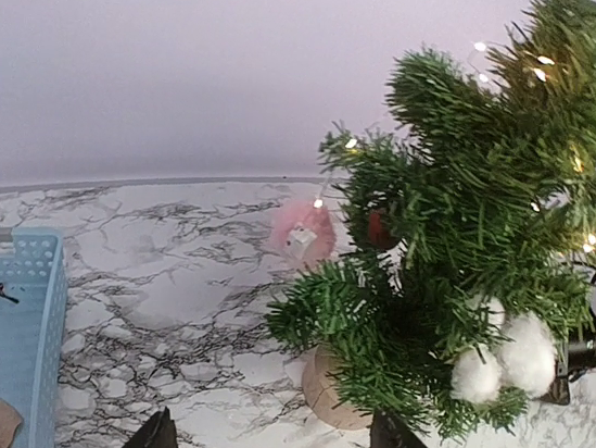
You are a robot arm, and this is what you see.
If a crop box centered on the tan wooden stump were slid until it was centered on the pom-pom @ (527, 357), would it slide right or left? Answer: Right.
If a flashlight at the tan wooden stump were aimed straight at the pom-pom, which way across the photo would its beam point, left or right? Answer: Right.
